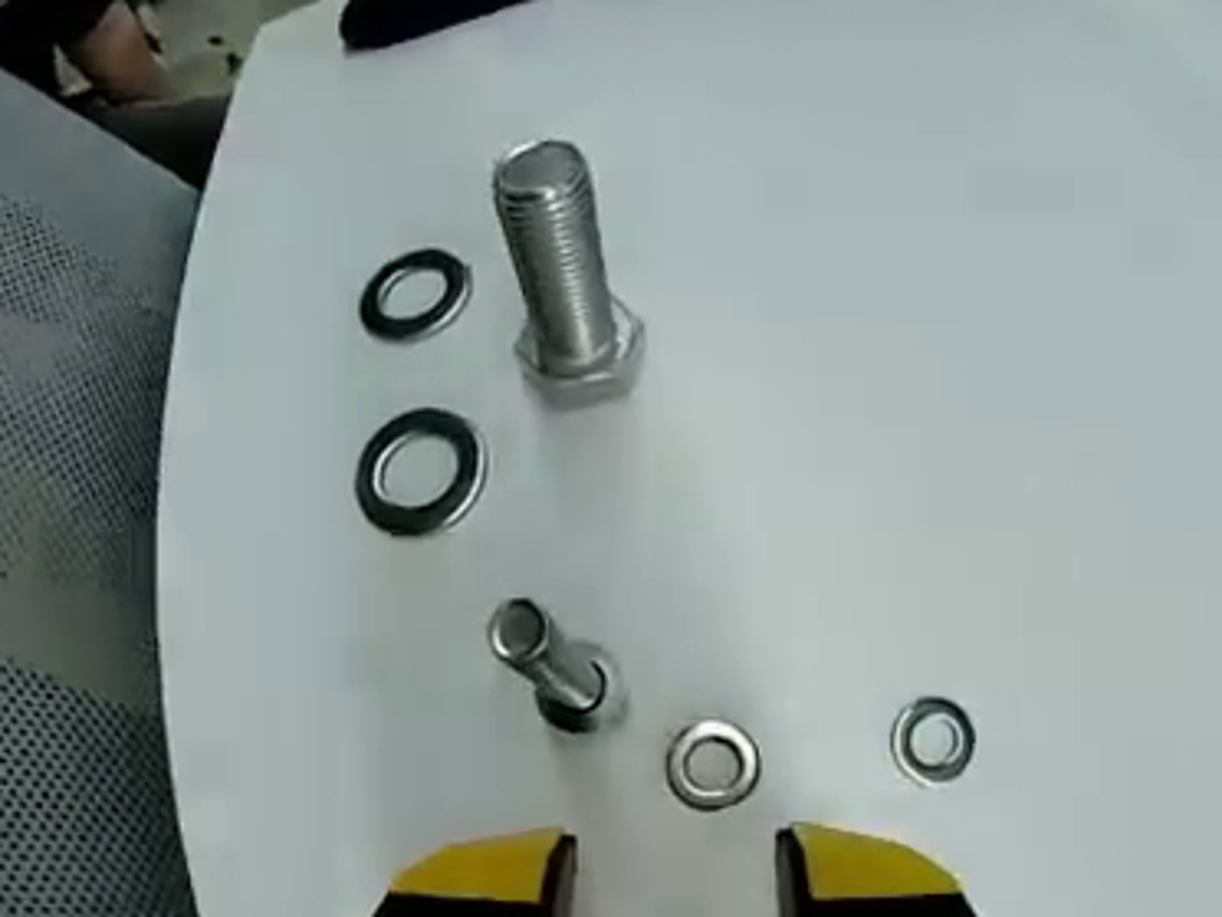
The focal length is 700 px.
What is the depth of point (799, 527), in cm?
15.8
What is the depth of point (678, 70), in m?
0.234
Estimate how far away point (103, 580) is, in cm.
17.3
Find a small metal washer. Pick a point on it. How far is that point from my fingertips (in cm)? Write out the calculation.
Where the fingertips would meet: at (707, 809), depth ≈ 12.8 cm
Small metal washer: at (707, 731), depth ≈ 14.2 cm
Forward = object depth - fingertip depth = 14.2 - 12.8 = 1.4 cm
Right of the fingertips ≈ 0.1 cm
Down from the fingertips ≈ -1.2 cm
Total distance = sqrt(forward^2 + right^2 + down^2) = sqrt(1.4^2 + 0.1^2 + (-1.2)^2) = 1.8 cm
